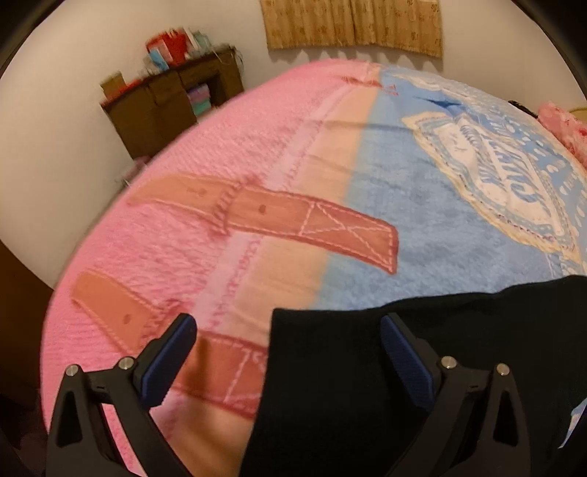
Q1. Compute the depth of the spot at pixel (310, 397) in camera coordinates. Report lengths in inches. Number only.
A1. 3.7

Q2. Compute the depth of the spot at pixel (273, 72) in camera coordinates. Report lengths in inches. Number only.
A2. 63.8

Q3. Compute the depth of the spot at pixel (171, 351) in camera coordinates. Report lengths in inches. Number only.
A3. 3.2

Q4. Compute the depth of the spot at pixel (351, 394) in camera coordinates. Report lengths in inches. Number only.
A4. 3.6

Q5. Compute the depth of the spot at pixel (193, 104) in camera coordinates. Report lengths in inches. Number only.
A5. 52.7

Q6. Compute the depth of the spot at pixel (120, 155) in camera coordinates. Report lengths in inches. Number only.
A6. 51.7

